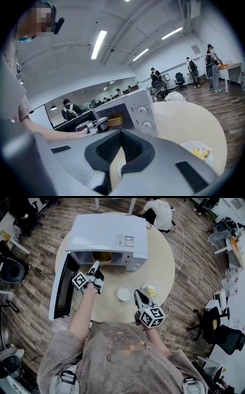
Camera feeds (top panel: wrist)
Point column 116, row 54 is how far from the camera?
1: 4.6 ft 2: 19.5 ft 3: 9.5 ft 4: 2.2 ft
3
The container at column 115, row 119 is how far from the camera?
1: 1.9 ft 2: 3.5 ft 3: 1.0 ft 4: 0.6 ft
3
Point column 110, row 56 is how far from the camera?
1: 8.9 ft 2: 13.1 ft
1
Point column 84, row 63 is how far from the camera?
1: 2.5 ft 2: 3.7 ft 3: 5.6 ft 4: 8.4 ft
4
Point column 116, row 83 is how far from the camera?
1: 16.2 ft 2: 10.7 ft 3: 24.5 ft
1
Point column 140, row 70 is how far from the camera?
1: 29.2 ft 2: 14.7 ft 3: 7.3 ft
2
